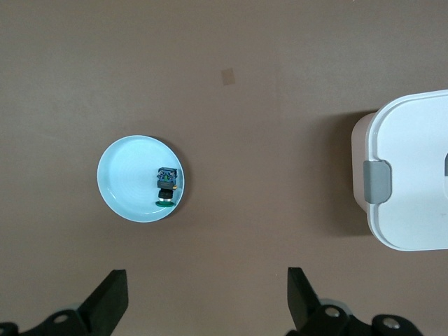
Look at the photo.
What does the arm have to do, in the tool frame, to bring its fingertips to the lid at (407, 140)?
right 10.5 in; up 3.4 in; forward 8.9 in
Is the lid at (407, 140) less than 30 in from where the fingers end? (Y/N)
Y
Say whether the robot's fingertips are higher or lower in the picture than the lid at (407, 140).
lower
